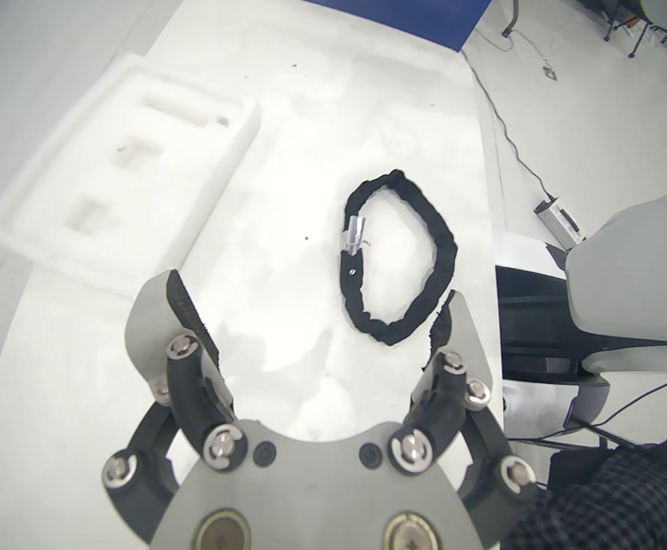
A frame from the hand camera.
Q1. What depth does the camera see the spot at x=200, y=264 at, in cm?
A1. 29.7 cm

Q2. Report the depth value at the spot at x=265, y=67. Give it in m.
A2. 0.405 m

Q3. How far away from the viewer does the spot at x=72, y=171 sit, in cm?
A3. 27.0 cm

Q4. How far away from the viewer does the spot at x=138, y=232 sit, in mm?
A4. 262 mm

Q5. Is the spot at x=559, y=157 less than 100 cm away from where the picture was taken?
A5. no

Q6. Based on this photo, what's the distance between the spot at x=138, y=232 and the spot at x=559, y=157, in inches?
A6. 86.5 in

